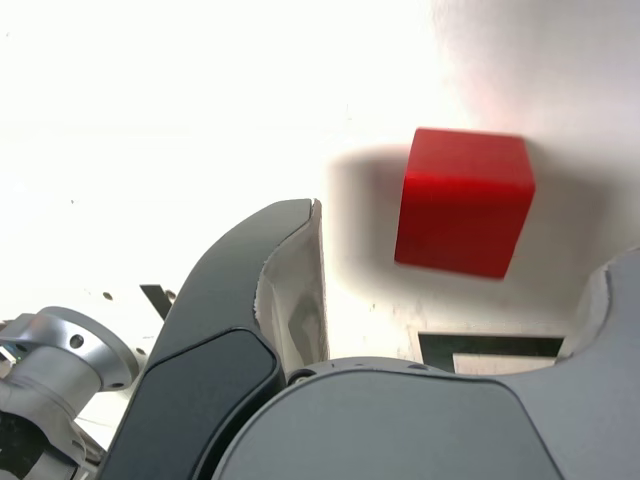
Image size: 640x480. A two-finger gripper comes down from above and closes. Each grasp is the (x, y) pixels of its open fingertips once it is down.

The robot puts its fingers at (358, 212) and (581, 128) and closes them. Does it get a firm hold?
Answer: Yes

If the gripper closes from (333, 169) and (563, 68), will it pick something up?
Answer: No

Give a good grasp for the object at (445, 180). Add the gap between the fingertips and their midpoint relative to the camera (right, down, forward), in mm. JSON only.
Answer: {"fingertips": [[377, 175], [541, 198]], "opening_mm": 59, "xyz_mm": [52, -20, 146]}

